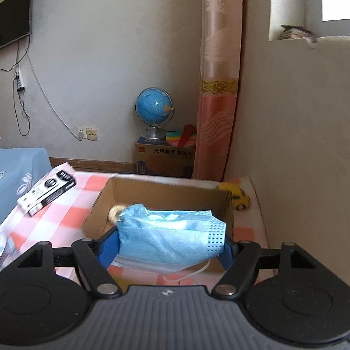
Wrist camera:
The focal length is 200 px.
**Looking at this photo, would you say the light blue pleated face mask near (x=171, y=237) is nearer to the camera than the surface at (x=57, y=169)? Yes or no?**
Yes.

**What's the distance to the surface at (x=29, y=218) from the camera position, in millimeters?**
Roughly 359 millimeters.

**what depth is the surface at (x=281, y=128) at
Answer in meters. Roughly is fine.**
Roughly 0.34 meters.

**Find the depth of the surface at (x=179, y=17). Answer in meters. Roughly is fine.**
Roughly 0.86 meters.

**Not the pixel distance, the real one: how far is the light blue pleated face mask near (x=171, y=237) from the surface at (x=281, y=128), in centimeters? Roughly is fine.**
Roughly 33 centimeters.

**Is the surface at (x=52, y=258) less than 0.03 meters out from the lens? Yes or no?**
No.

